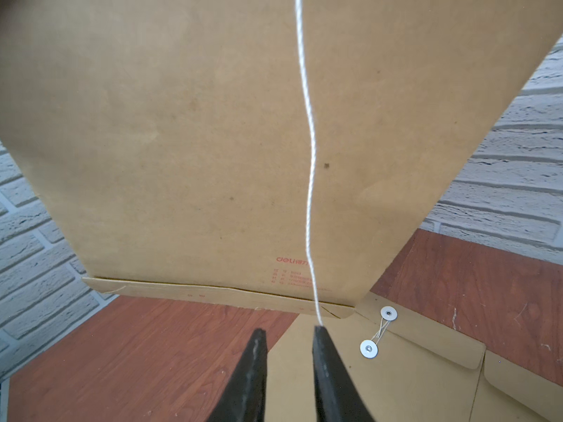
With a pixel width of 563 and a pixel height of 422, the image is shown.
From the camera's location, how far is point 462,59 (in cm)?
9.4

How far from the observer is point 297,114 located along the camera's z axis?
11.7 cm

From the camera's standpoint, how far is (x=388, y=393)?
0.942ft

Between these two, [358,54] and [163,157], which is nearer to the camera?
[358,54]

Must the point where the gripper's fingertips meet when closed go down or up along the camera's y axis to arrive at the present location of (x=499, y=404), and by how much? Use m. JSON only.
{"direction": "down", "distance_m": 0.148}

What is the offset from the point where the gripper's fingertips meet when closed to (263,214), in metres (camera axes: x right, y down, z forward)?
(-0.017, -0.047, 0.064)

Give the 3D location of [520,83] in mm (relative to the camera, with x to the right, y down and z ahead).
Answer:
(103, -51, 96)

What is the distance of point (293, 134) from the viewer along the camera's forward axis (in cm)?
12.3

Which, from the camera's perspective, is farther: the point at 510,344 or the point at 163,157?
the point at 510,344

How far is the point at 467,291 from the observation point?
36.2 centimetres

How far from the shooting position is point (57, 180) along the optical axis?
0.153 metres

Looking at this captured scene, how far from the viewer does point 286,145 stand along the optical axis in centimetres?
12.7

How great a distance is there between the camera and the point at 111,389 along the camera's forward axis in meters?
0.395

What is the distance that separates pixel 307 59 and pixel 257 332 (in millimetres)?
106

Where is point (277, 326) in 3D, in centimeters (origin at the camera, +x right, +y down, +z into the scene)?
(-0.6, 18.0, 40.1)

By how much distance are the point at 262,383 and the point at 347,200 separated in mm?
100

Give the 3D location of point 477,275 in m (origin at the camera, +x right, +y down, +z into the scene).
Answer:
(0.327, 0.100, 0.379)

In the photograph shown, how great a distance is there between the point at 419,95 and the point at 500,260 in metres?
0.442

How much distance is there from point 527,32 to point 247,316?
1.474ft

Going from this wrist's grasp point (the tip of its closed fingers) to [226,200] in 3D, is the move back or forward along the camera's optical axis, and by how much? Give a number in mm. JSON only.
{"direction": "forward", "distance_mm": 59}

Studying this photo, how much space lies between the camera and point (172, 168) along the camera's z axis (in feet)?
0.469

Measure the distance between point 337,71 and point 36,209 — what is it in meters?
0.664

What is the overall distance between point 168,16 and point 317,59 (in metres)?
0.062

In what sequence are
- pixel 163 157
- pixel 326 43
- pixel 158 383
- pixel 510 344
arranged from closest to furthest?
pixel 326 43 → pixel 163 157 → pixel 510 344 → pixel 158 383

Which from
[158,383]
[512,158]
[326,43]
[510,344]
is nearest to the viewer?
[326,43]

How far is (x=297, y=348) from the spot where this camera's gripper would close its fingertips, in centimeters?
30.4

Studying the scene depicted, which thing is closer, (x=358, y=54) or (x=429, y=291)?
(x=358, y=54)
